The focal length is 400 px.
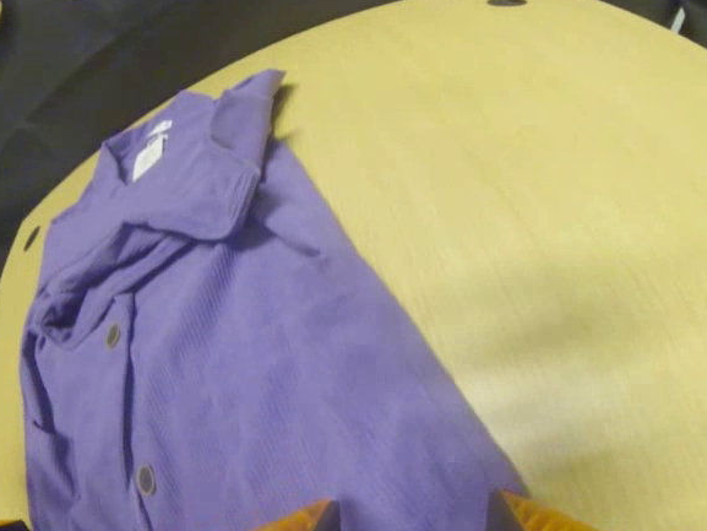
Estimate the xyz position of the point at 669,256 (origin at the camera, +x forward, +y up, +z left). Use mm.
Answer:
(162, 16, -159)

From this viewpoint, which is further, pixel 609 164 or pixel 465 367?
pixel 609 164

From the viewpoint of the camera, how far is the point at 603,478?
11.6 cm

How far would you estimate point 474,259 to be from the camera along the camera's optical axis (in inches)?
7.80

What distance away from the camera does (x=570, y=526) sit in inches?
3.39

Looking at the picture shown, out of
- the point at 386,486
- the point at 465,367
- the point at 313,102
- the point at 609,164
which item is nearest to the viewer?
the point at 386,486

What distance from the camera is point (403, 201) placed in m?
0.24

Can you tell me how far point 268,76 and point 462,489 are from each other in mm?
422

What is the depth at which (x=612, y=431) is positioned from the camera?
5.00 inches

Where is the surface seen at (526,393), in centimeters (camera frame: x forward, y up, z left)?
(15.0, -5.8, -7.3)

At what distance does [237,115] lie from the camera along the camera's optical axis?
0.32 m

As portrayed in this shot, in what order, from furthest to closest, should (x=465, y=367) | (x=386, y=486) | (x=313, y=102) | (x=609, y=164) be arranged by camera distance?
(x=313, y=102) → (x=609, y=164) → (x=465, y=367) → (x=386, y=486)

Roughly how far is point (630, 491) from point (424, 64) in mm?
421

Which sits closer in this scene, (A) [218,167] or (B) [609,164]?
(B) [609,164]

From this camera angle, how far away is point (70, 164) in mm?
662

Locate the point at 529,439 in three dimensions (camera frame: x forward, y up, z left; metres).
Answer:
(0.138, -0.077, -0.072)

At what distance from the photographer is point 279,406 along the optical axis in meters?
0.18

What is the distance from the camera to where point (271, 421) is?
0.18 m

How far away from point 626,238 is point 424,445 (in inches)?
6.16

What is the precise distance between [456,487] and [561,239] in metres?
0.14

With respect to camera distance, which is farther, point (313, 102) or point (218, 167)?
point (313, 102)

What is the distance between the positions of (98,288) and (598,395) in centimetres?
34.4

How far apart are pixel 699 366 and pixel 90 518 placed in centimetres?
37.1
